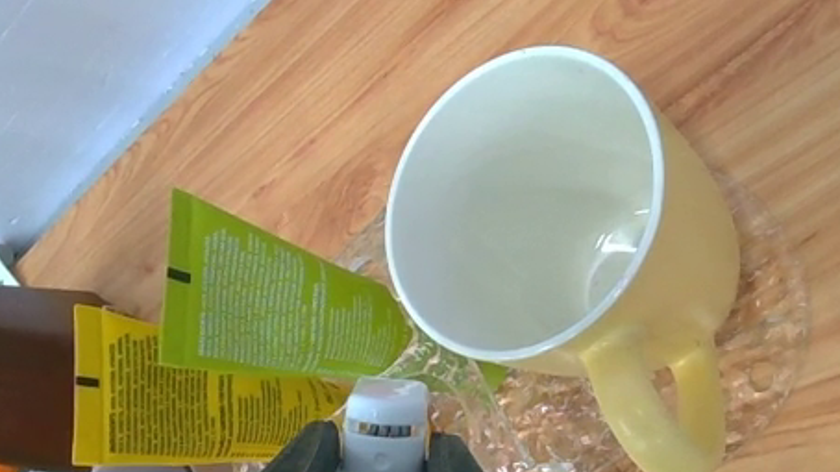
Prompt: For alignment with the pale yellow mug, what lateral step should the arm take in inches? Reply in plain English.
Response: Close to 2.2 in right.

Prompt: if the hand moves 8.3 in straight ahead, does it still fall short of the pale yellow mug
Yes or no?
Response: no

